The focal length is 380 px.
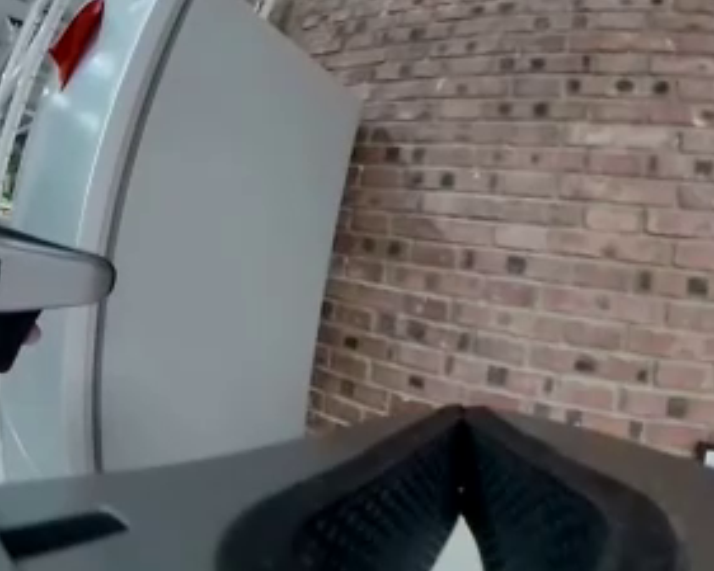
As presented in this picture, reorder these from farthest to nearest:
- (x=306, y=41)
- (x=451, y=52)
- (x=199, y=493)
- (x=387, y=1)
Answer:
(x=306, y=41), (x=387, y=1), (x=451, y=52), (x=199, y=493)

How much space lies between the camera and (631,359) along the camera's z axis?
607 mm

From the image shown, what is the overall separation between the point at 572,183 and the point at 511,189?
0.432ft

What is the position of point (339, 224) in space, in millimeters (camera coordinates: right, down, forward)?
(-49, -156, 1004)

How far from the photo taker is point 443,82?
84.8 cm

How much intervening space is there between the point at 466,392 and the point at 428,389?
89 millimetres

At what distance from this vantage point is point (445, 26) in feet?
2.789

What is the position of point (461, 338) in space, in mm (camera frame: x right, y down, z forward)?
(218, 119, 807)

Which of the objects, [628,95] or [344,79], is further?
[344,79]

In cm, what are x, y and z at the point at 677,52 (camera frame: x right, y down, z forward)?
(65.8, -49.0, 52.7)

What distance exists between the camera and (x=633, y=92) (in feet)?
1.931

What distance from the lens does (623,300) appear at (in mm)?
616

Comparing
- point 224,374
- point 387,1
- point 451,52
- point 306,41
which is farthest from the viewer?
point 306,41

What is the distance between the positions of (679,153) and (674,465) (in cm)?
79.0

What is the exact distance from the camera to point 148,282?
1.864ft

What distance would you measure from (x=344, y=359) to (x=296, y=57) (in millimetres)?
694

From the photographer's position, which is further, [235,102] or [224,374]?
[224,374]

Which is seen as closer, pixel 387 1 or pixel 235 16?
pixel 235 16

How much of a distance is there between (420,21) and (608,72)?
21.37 inches

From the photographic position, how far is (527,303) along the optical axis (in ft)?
2.384

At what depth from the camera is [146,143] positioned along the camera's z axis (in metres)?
0.511

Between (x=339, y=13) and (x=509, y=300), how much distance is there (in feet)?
3.406

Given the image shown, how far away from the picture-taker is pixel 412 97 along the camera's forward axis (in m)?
0.896
